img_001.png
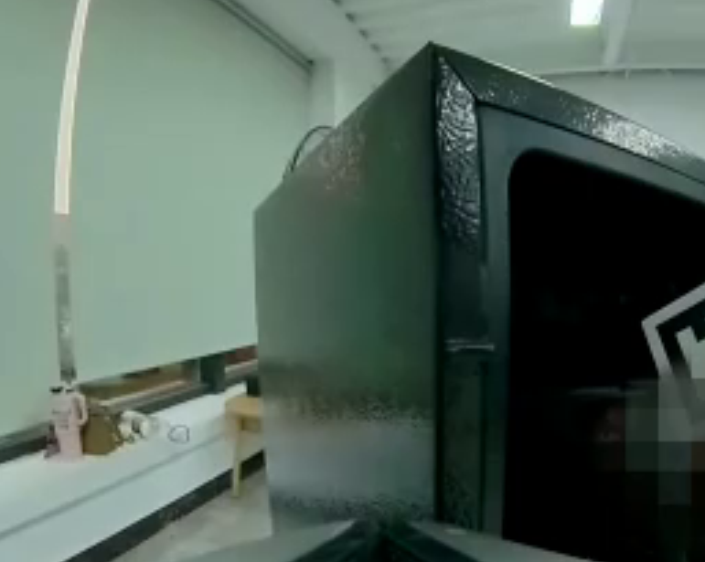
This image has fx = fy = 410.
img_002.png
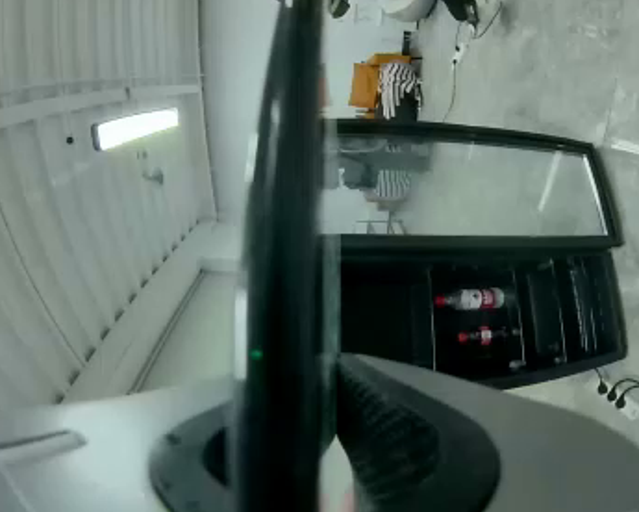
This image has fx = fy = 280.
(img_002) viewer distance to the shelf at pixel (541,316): 0.757 meters
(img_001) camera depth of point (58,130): 1.351 meters
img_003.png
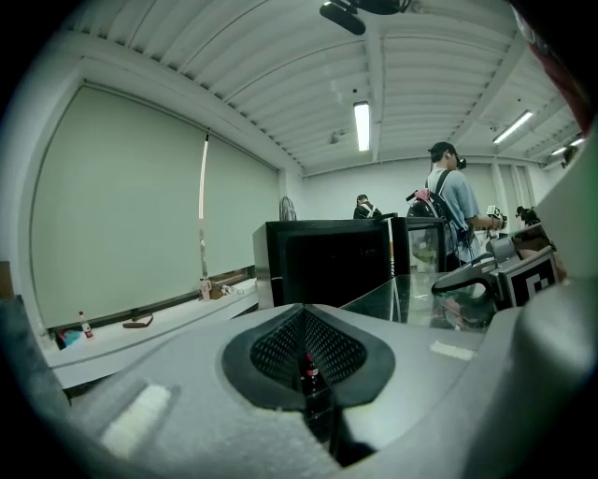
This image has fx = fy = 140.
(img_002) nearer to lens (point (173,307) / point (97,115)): point (97,115)
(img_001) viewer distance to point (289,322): 0.303 meters
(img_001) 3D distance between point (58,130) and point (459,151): 1.743 meters
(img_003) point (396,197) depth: 2.965 meters
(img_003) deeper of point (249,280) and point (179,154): point (249,280)
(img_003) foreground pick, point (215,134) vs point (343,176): point (215,134)
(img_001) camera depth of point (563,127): 0.164 meters
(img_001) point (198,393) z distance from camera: 1.973 meters
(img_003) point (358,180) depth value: 3.334 meters
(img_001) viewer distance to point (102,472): 1.209 meters
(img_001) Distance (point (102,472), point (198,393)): 0.773 meters
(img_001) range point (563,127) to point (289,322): 0.219 meters
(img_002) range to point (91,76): 1.633 meters
